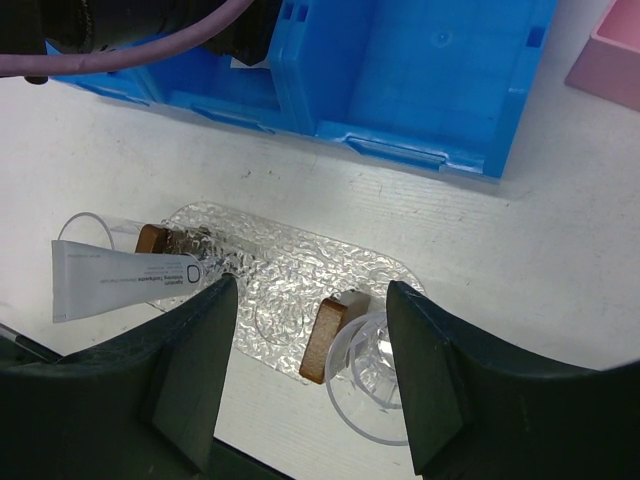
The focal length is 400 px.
The jaws are nearer to one of the silvery-white toothpaste tube and the blue three-compartment plastic bin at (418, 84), namely the silvery-white toothpaste tube.
